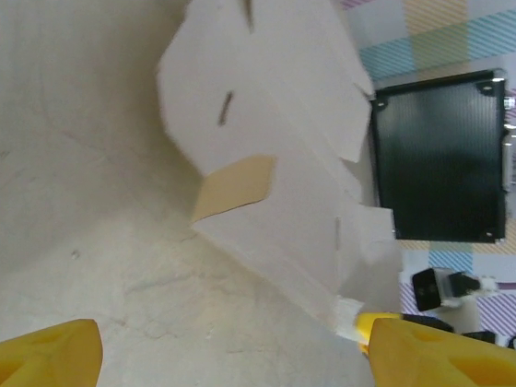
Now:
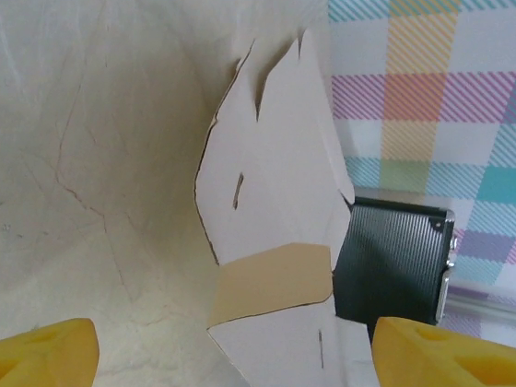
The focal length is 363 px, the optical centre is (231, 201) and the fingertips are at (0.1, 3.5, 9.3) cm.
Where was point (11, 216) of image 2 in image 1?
[20, 163]
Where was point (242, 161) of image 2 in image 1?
[233, 79]
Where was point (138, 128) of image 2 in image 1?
[113, 64]
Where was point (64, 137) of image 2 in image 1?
[43, 86]
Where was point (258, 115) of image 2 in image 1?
[251, 28]
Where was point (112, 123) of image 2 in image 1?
[85, 64]
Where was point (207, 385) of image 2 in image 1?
[265, 289]
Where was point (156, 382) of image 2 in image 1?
[208, 290]
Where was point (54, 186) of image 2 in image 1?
[50, 131]
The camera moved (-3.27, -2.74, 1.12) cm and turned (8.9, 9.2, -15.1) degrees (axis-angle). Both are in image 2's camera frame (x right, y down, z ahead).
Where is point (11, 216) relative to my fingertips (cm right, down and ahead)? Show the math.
Same point in image 1: (20, 163)
Lens distortion: small
Corrected for the turn = (20, 163) rotated by (-8.9, -9.2, 15.1) degrees = (-49, 151)
Parallax in y = 151 - 216 = -65 px
Pixels from centre = 151 - 201 = -50 px
Depth = (focal length * move down - pixels from centre * move ahead) / parallax = (363 * (-2.74) - (-50) * 1.12) / (-65) = (-994.62 - (-56)) / (-65) = -938.62 / (-65) = 14.4 cm
Right of the camera = (x - centre x) * depth / focal length = (11 - 231) * 14.4 / 363 = -8.7 cm
Down from the camera = (y - centre y) * depth / focal length = (216 - 201) * 14.4 / 363 = 0.6 cm
Offset = (right, down, depth) - fingertips = (-8.7, 0.6, 14.4) - (0.1, 3.5, 9.3) = (-8.8, -2.9, 5.1) cm
Between the fingers? no
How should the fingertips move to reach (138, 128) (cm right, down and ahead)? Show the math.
Same point in image 1: (113, 64)
Lens distortion: small
Corrected for the turn = (113, 64) rotated by (-8.9, -9.2, 15.1) degrees = (87, 86)
Parallax in x = 87 - 138 = -51 px
Pixels from centre = 87 - 231 = -144 px
Depth = (focal length * move right - pixels from centre * move ahead) / parallax = (363 * (-3.27) - (-144) * 1.12) / (-51) = (-1187.01 - (-161.28)) / (-51) = -1025.73 / (-51) = 20.1 cm
Right of the camera = (x - centre x) * depth / focal length = (138 - 231) * 20.1 / 363 = -5.1 cm
Down from the camera = (y - centre y) * depth / focal length = (128 - 201) * 20.1 / 363 = -4.0 cm
Offset = (right, down, depth) - fingertips = (-5.1, -4.0, 20.1) - (0.1, 3.5, 9.3) = (-5.2, -7.5, 10.8) cm
Between the fingers? no
